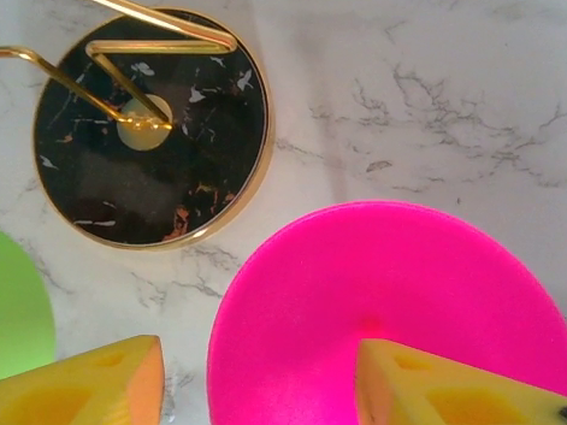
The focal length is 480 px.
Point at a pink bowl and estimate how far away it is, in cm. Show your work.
Pixel: (405, 273)
Opposite edges: (207, 372), (538, 283)
Apparent span = √((538 - 207)² + (372 - 283)²) = 343 px
Physical span ≈ 7.9 cm
Distance from the camera = focal length × physical span / apparent span = 480 × 7.9 / 343 = 11.1 cm
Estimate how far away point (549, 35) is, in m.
0.277
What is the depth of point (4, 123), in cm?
33.1
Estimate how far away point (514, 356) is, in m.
0.107
